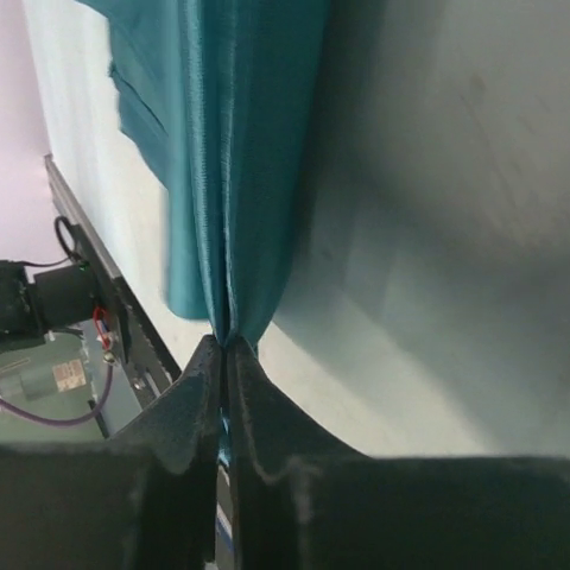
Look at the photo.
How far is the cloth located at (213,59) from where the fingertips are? 3.0 inches
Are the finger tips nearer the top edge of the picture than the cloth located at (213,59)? no
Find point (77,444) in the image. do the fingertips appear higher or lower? higher
